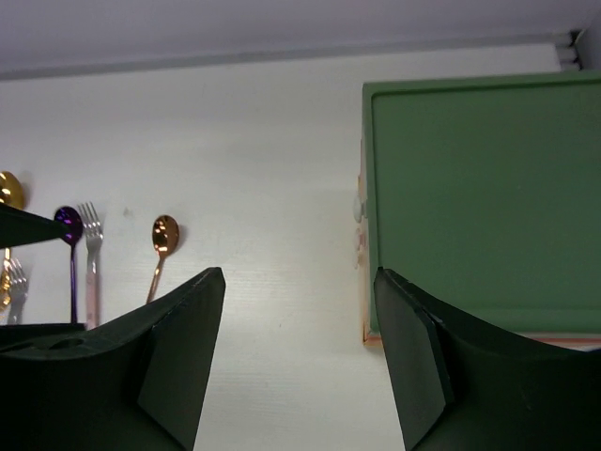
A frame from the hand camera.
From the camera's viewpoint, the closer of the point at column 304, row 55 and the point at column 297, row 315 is the point at column 297, row 315.
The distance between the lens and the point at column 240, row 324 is 44.6 centimeters.
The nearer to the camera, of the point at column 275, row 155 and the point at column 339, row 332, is the point at column 339, row 332.
